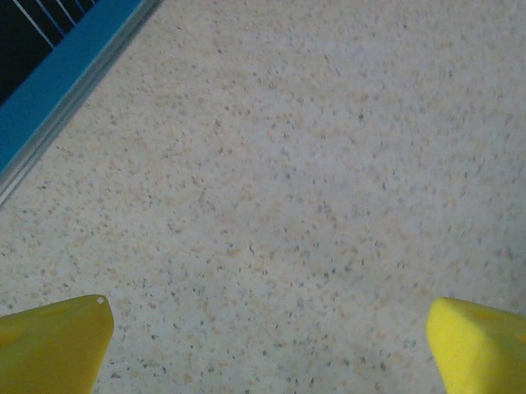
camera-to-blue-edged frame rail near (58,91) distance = 11.4in
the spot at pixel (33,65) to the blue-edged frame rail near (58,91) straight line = 2.4in
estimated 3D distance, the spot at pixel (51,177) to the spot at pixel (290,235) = 7.2in
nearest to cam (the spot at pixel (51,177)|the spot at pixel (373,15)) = the spot at pixel (51,177)
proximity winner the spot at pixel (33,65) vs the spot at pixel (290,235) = the spot at pixel (290,235)
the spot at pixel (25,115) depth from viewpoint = 11.0in
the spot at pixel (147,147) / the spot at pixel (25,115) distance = 5.4in
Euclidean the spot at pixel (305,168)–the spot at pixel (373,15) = 6.6in
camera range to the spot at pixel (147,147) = 9.3in
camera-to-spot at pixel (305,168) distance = 8.3in
